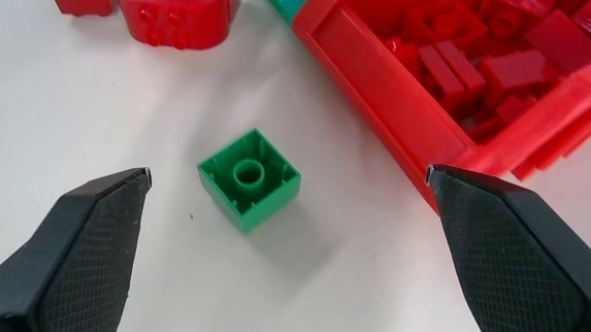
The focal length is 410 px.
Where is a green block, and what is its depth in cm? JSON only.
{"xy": [249, 178], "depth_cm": 19.5}
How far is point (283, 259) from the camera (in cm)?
18.1
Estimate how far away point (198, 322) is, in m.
0.166
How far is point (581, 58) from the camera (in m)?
0.209
